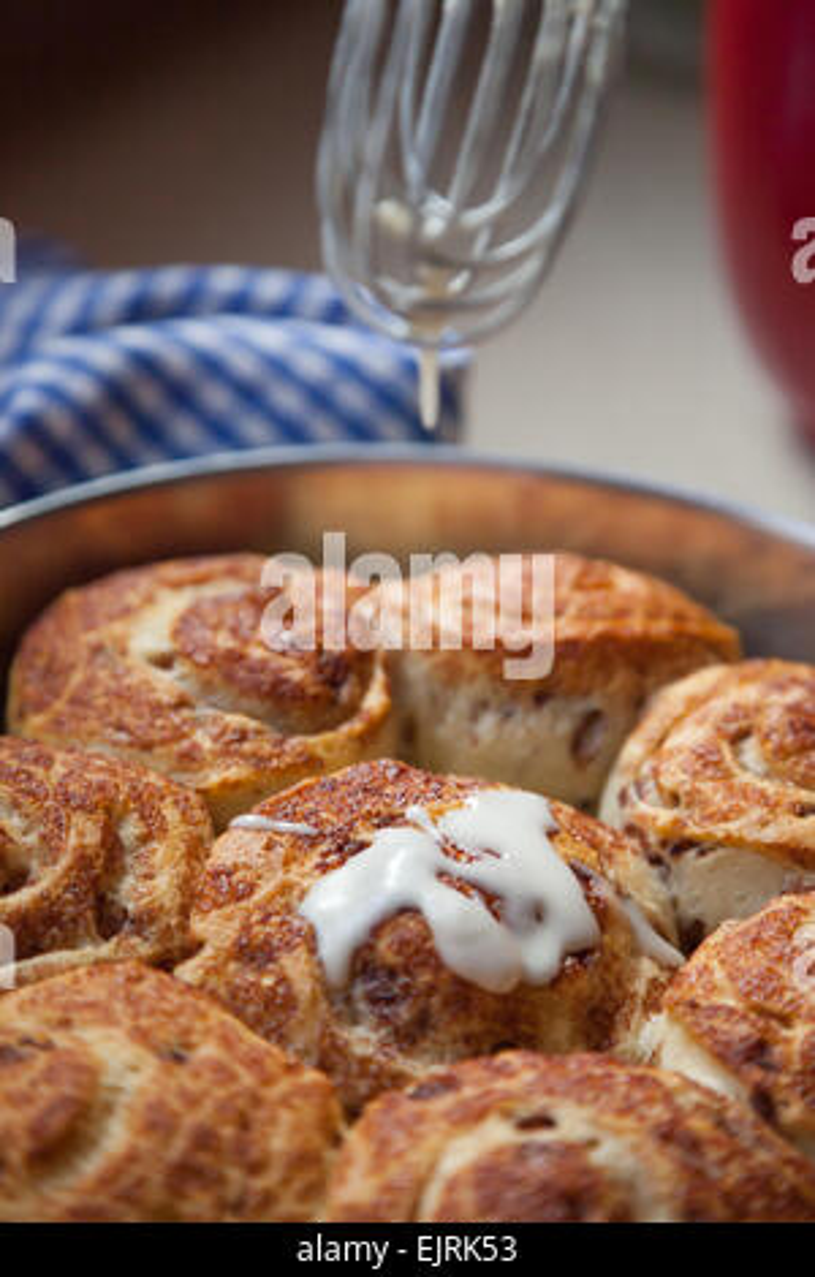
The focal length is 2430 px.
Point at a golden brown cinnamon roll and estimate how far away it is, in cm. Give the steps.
Pixel: (427, 925)
Edges: (194, 919), (666, 930)
Span in pixels = sqrt((666 - 194)**2 + (930 - 919)**2) = 472 px
Physical span ~ 7.5 cm
Distance from the camera = focal length * physical span / span in pixels = 2430 * 7.5 / 472 = 38.6 cm
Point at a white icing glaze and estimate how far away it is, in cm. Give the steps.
Pixel: (446, 908)
Edges: (302, 900), (582, 892)
Span in pixels = sqrt((582 - 302)**2 + (900 - 892)**2) = 280 px
Physical span ~ 4.4 cm
Distance from the camera = focal length * physical span / span in pixels = 2430 * 4.4 / 280 = 38.2 cm
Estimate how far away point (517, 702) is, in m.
0.447
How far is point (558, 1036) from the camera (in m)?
0.380
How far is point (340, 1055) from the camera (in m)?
0.372
